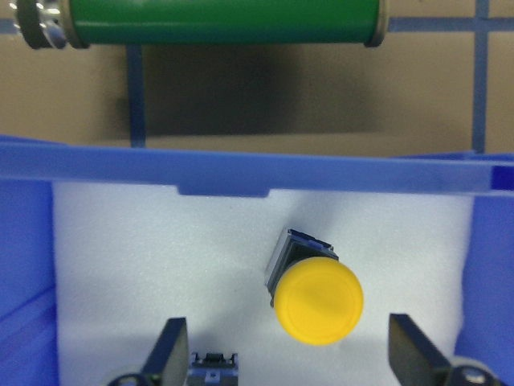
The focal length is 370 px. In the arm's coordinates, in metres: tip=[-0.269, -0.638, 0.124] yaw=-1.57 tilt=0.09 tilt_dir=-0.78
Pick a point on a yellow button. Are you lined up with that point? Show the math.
Yellow button: pixel (318, 305)
Spot straight below the gripper: (286, 329)
Error right in the image ≈ 0.014 m
Error up in the image ≈ 0.010 m
Image right, in the arm's axes = (cos(yaw), sin(yaw)) = (cos(-1.57), sin(-1.57)) = (0.001, -1.000)
Image up, in the arm's axes = (-sin(yaw), cos(yaw)) = (1.000, 0.001)
Move = error right × image right + error up × image up = 0.014 × (0.001, -1.000) + 0.010 × (1.000, 0.001) = (0.010, -0.014) m
Target = tip + move = (-0.269, -0.638) + (0.010, -0.014) = (-0.259, -0.652) m
Distance to move = √(0.010² + (-0.014)²) = 0.017 m
Lined up (within 0.02 m)? 0.017 < 0.02, so yes
